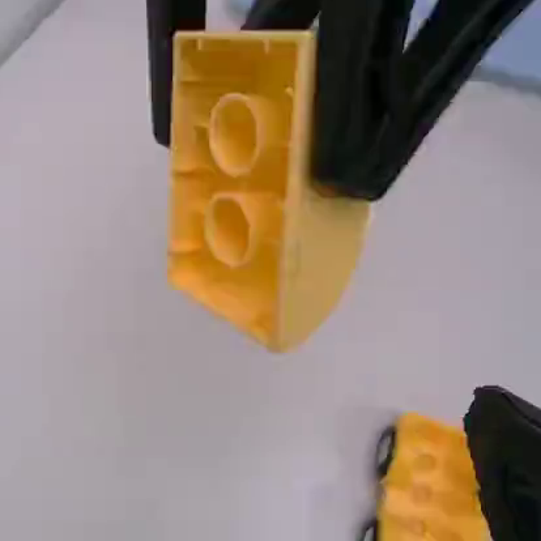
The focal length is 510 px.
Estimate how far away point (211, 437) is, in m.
0.298
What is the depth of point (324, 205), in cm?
7.7
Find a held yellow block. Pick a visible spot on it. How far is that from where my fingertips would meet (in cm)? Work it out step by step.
Where the fingertips would meet: pixel (222, 417), depth ≈ 9.5 cm
Held yellow block: pixel (235, 183), depth ≈ 8.3 cm
Forward = object depth − fingertip depth = 8.3 − 9.5 = -1.2 cm
Right of the fingertips ≈ 0.2 cm
Down from the fingertips ≈ -4.2 cm
Straight-line distance = √(forward² + right² + down²) = √((-1.2)² + 0.2² + (-4.2)²) = 4.4 cm
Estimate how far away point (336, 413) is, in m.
0.304
